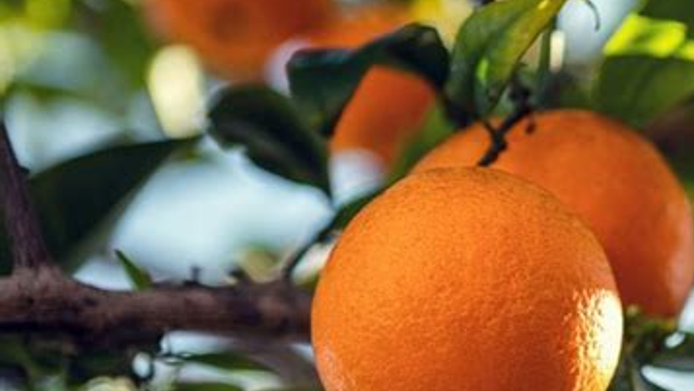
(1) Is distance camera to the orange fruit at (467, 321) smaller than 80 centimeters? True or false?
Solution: true
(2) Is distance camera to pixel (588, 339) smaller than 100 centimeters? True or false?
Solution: true
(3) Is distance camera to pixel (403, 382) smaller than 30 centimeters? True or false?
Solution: false
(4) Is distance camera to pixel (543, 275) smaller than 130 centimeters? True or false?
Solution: true
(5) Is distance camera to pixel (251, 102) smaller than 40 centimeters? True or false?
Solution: false
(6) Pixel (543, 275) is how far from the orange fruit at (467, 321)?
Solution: Roughly 2.0 centimeters.
